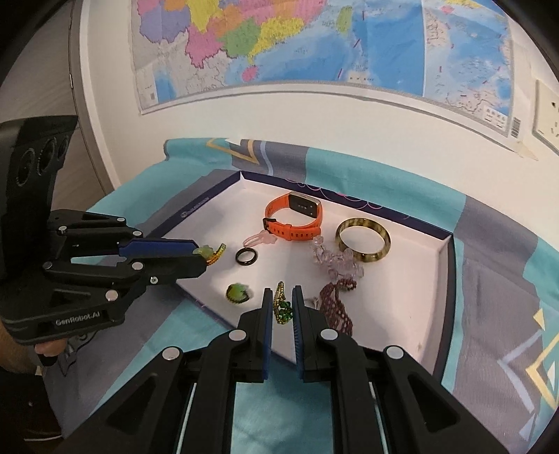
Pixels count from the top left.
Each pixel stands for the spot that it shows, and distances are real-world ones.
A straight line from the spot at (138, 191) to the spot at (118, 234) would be 31.7cm long.
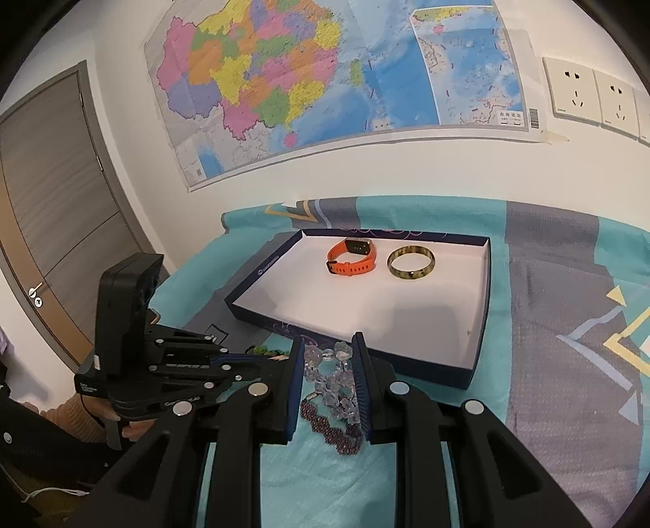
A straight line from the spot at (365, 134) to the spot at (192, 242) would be 91.0cm long.
